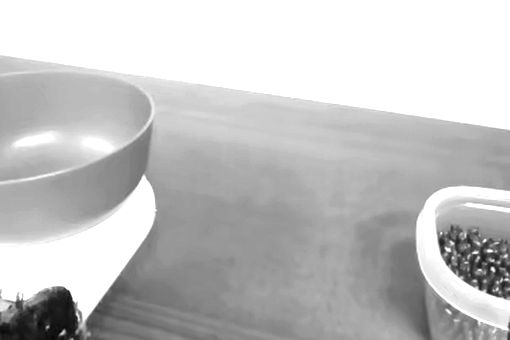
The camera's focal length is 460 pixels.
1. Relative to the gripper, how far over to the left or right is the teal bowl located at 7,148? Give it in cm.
23.8 centimetres to the left
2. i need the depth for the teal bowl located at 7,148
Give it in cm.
~36.8 centimetres
